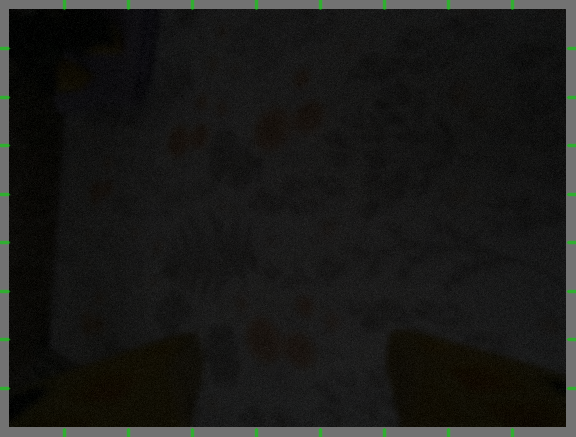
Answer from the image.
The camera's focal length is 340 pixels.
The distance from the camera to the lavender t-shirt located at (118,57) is 47.9 cm.
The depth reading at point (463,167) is 21.8 cm.
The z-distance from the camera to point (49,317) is 67.4 cm.
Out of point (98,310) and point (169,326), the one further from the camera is point (98,310).
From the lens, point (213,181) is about 36.3 cm away.
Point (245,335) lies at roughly 32.3 cm from the camera.
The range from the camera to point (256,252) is 32.0 cm.
